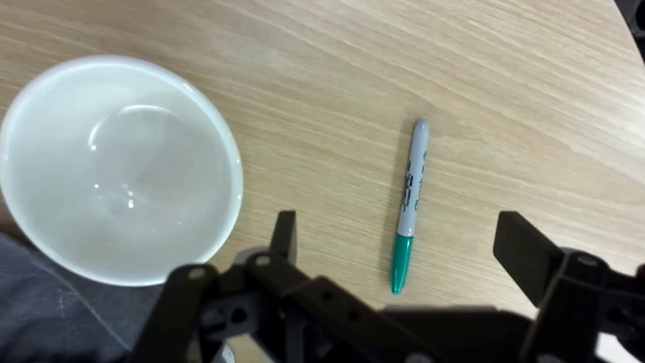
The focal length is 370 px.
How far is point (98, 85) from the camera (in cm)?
20.1
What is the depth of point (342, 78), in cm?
24.9
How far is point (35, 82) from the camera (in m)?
0.183
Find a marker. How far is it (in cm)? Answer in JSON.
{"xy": [410, 186], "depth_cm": 26.3}
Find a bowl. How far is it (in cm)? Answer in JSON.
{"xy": [121, 171], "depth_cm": 24.2}
